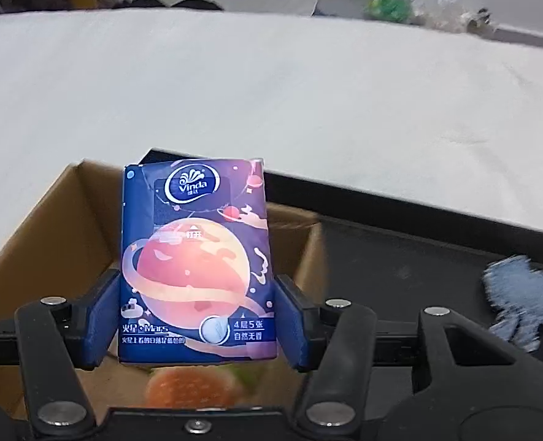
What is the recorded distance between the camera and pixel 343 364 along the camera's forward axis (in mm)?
76

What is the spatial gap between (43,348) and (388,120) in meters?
0.412

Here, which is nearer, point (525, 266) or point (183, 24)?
point (525, 266)

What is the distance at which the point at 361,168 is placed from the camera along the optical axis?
0.394 m

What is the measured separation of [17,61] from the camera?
0.573m

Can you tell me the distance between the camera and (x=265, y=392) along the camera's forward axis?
0.595ft

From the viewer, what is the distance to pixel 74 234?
259 mm

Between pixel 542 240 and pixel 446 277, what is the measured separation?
7.7 centimetres

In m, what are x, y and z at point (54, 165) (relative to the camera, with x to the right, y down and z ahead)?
(-0.213, -0.052, 0.415)

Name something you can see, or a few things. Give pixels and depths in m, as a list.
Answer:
- black tray (430, 214): 0.311 m
- blue tissue pack (195, 258): 0.129 m
- box (38, 246): 0.232 m
- burger (192, 387): 0.223 m

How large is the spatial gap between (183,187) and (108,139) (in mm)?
338

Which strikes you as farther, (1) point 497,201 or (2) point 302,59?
(2) point 302,59

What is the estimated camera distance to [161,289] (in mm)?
125

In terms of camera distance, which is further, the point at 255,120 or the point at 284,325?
the point at 255,120

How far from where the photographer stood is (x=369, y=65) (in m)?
0.502

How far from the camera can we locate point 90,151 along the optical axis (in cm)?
42.5

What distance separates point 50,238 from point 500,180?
1.190 feet

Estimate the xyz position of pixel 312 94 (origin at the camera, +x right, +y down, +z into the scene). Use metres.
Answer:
(0.045, -0.131, 0.469)
